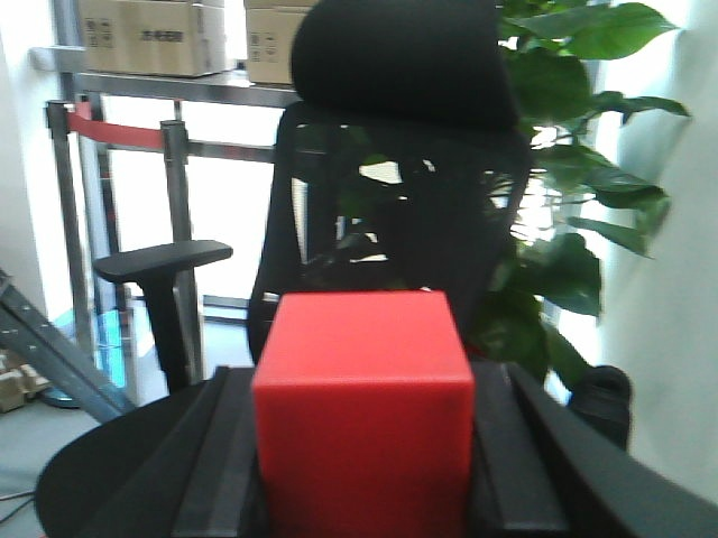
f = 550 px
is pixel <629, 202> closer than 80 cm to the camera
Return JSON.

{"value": false}

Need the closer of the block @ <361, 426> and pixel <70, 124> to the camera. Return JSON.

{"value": "block @ <361, 426>"}

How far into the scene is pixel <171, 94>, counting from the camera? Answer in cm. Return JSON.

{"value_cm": 131.5}

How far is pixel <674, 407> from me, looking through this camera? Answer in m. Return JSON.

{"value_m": 1.074}

